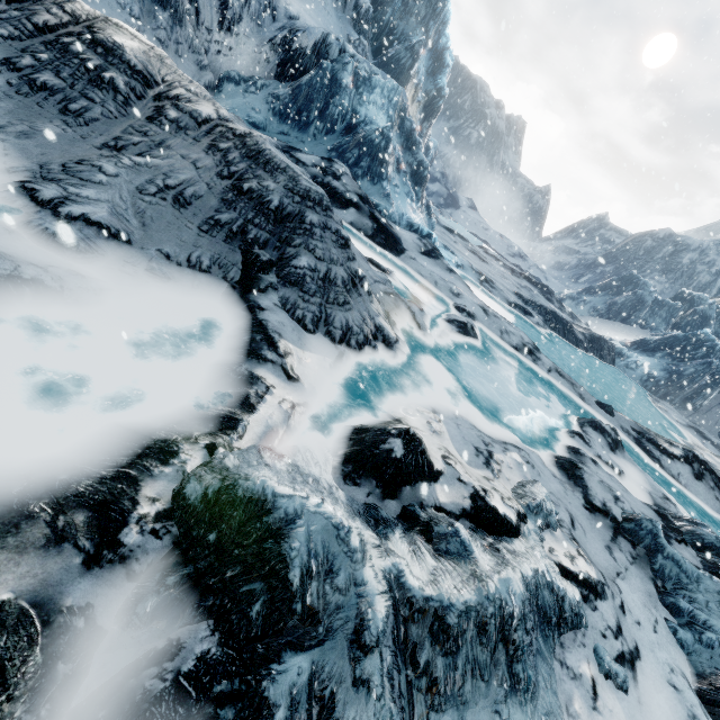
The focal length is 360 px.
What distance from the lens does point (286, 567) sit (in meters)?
2.29

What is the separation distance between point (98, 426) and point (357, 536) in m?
2.21

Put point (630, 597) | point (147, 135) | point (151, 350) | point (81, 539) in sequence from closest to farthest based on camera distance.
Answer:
point (81, 539)
point (151, 350)
point (630, 597)
point (147, 135)

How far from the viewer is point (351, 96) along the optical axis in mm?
17844

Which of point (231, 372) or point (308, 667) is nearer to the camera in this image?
point (308, 667)

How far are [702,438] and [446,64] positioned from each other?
36348mm

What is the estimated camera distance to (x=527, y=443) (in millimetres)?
7434

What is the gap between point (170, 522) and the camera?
234 centimetres

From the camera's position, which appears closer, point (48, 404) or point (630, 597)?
point (48, 404)

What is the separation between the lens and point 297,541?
2416 millimetres

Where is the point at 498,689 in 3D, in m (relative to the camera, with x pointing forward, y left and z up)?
(2.68, -1.04, -2.45)

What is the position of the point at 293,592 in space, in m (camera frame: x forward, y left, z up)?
(2.24, 0.42, -1.44)

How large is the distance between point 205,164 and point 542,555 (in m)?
7.43

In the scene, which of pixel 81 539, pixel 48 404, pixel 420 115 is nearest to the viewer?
pixel 81 539

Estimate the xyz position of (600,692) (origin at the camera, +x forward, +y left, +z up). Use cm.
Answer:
(336, -224, -310)

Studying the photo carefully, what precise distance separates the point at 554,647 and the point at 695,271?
96.0 m

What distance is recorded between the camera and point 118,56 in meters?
6.21

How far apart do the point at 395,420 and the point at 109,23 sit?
9.10 meters

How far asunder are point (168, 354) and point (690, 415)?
120ft

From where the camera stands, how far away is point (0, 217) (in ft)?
12.6

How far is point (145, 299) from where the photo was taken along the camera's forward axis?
4.15m

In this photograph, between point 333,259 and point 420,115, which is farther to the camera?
point 420,115

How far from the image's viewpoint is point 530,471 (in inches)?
229
